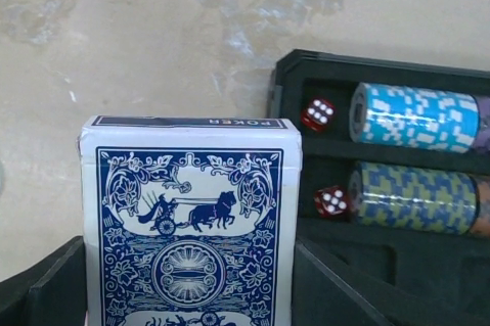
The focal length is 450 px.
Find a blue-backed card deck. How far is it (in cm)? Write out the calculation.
Pixel: (191, 239)
Edges: (85, 244), (293, 244)
Size in the image = 293 − 85 = 208 px
Actual size ≈ 6.3 cm
Distance = focal length × actual size / size in the image = 450 × 6.3 / 208 = 13.6 cm
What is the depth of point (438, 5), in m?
0.35
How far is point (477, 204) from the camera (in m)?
0.26
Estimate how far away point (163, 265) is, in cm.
13.4
